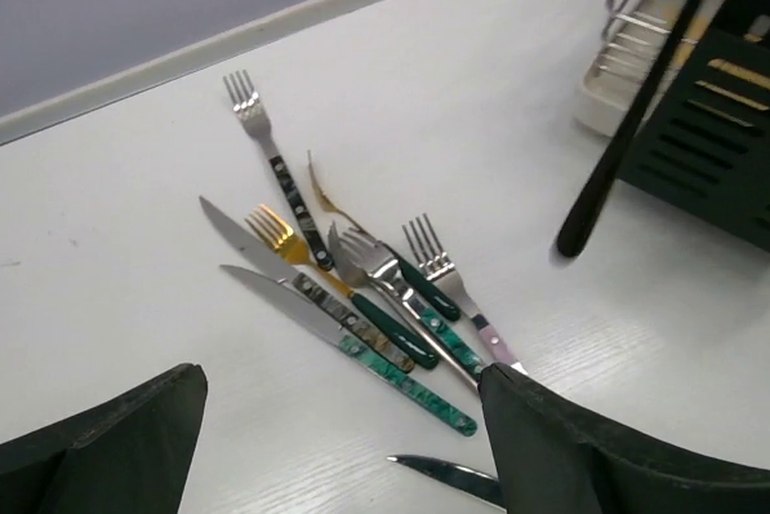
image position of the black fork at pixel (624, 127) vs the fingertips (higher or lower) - higher
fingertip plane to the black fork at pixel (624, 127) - 27.4 cm
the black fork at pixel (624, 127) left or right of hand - right
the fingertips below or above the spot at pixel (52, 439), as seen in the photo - above
